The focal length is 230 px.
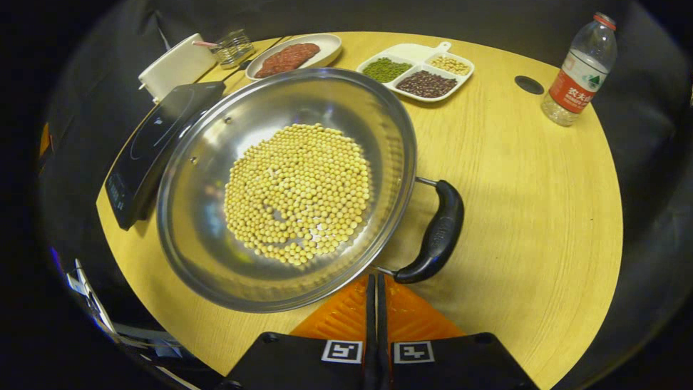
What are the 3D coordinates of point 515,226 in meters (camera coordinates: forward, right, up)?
(0.172, 0.158, -0.037)

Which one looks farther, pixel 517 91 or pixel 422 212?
pixel 517 91

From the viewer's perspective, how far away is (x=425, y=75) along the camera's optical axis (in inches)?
11.20

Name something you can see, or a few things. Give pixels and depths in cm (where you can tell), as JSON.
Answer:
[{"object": "water bottle", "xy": [576, 74]}, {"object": "steel pot", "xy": [205, 256], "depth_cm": 18.9}]

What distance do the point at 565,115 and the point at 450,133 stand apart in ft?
0.62

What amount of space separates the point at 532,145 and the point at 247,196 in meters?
0.34

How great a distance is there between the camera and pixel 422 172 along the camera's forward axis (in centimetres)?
22.3

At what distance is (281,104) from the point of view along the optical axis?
0.822 ft

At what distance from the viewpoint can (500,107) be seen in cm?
24.1

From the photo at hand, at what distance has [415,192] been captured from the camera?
0.705 feet

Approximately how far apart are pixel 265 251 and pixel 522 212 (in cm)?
25.3

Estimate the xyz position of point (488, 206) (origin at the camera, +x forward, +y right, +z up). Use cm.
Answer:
(18.9, 13.5, -1.4)

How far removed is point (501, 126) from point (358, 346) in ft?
0.97

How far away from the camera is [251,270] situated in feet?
0.61

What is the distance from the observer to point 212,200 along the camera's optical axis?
0.781 feet

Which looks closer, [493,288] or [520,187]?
[493,288]

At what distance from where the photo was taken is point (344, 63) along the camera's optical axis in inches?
14.16

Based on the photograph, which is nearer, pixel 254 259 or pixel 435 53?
pixel 254 259
